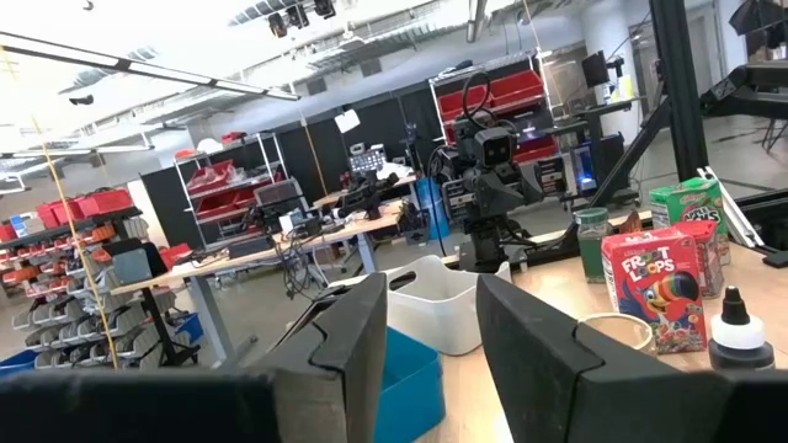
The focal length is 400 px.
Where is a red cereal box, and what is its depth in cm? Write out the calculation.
Position in the image: (649, 259)
Opposite edges: (646, 232), (661, 352)
Size in pixels = √((661 − 646)² + (352 − 232)²) = 121 px
True size ≈ 12.6 cm
Depth = focal length × true size ÷ size in pixels = 400 × 12.6 ÷ 121 = 41.7 cm
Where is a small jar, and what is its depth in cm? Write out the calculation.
Position in the image: (595, 228)
Opposite edges: (591, 208), (600, 283)
Size in pixels = √((600 − 591)² + (283 − 208)²) = 76 px
True size ≈ 11.5 cm
Depth = focal length × true size ÷ size in pixels = 400 × 11.5 ÷ 76 = 60.5 cm
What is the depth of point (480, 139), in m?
0.59
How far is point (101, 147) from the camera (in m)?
4.97
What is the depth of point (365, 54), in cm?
477.2
